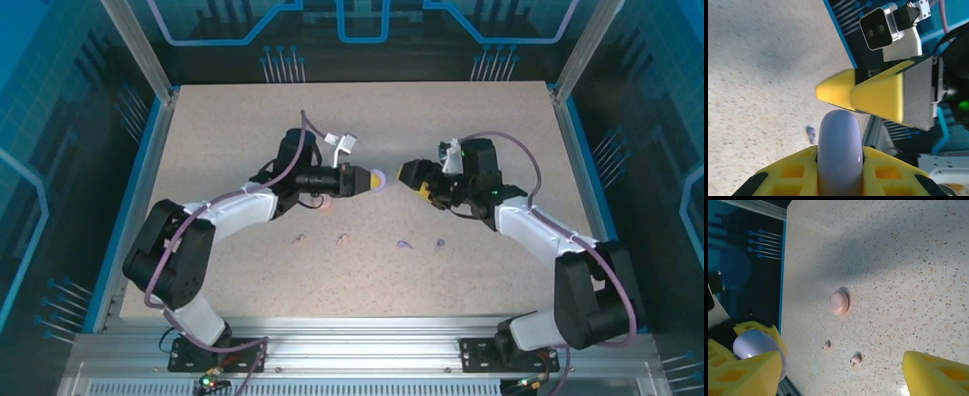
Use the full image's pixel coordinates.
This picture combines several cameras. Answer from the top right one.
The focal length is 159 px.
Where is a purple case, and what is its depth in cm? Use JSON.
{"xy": [839, 155], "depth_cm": 6.4}
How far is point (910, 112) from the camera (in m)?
0.118
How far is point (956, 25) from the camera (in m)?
0.501
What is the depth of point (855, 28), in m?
0.618
